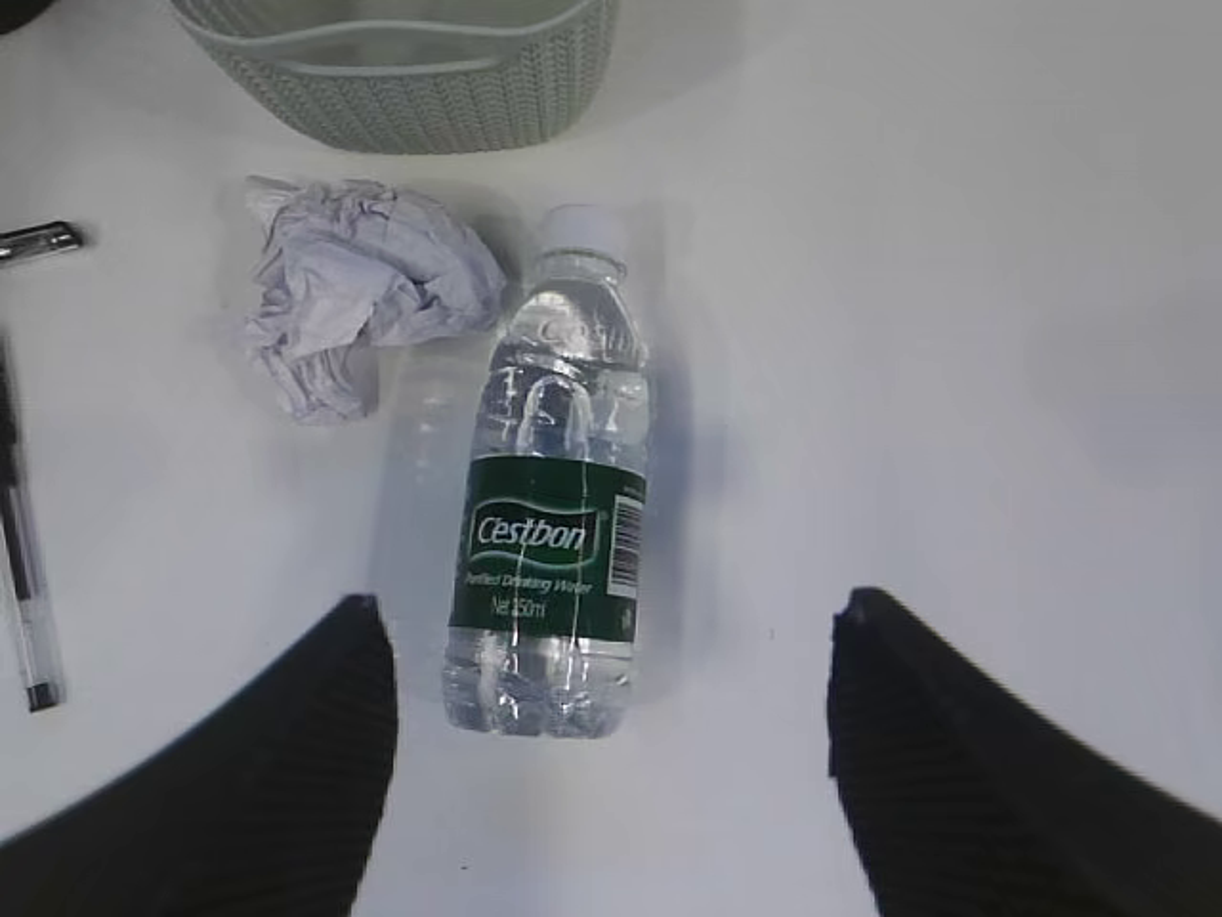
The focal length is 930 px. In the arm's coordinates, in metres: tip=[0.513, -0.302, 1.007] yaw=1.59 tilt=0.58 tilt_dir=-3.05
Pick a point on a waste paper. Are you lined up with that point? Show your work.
Waste paper: pixel (365, 287)
Where the gripper would land: (622, 586)
Offset right in the picture ~ -0.086 m
Offset up in the picture ~ 0.100 m
Picture right, in the arm's axes = (cos(yaw), sin(yaw)) = (cos(1.59), sin(1.59)) = (-0.019, 1.000)
Picture up, in the arm's axes = (-sin(yaw), cos(yaw)) = (-1.000, -0.019)
Move = offset right * picture right + offset up * picture up = -0.086 * (-0.019, 1.000) + 0.100 * (-1.000, -0.019) = (-0.098, -0.088) m
Target = tip + move = (0.513, -0.302) + (-0.098, -0.088) = (0.415, -0.390) m
Length of the move = sqrt((-0.098)**2 + (-0.088)**2) = 0.132 m
Lined up (within 0.02 m)? 0.132 >= 0.02, so no
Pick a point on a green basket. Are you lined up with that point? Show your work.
Green basket: pixel (403, 79)
Where the gripper would land: (622, 586)
Offset right in the picture ~ -0.070 m
Offset up in the picture ~ 0.162 m
Picture right, in the arm's axes = (cos(yaw), sin(yaw)) = (cos(1.59), sin(1.59)) = (-0.019, 1.000)
Picture up, in the arm's axes = (-sin(yaw), cos(yaw)) = (-1.000, -0.019)
Move = offset right * picture right + offset up * picture up = -0.070 * (-0.019, 1.000) + 0.162 * (-1.000, -0.019) = (-0.161, -0.073) m
Target = tip + move = (0.513, -0.302) + (-0.161, -0.073) = (0.352, -0.375) m
Length of the move = sqrt((-0.161)**2 + (-0.073)**2) = 0.177 m
Lined up (within 0.02 m)? 0.177 >= 0.02, so no
